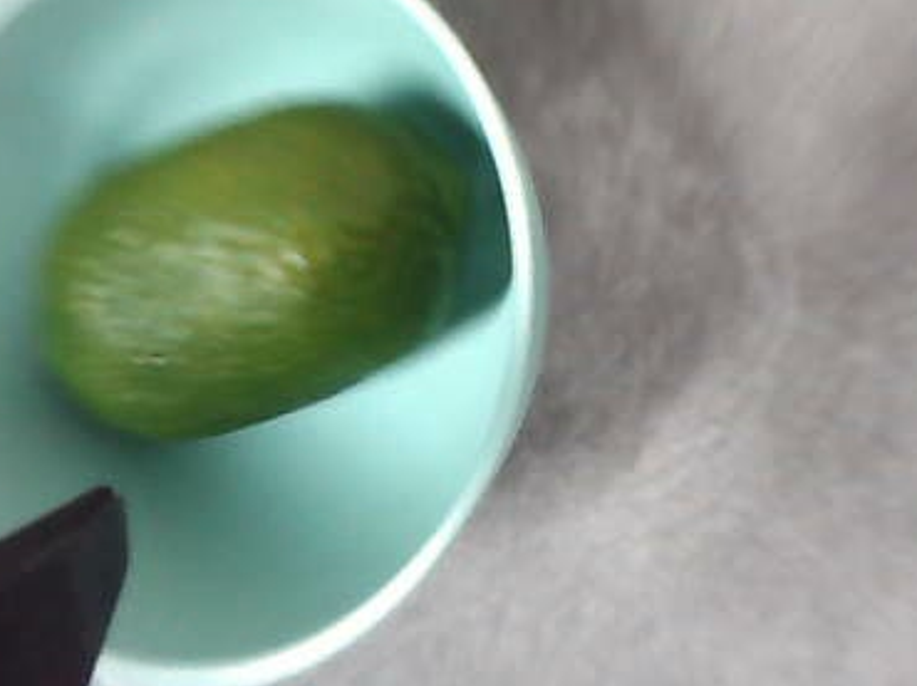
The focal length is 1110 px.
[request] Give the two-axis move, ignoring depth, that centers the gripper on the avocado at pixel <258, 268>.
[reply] left by 4.4 cm / up by 0.6 cm
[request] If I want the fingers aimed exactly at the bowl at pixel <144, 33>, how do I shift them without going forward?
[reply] left by 7.3 cm / up by 3.5 cm
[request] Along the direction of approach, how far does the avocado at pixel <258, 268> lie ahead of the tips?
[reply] 5.9 cm
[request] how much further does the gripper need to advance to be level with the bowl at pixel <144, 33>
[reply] 10.5 cm
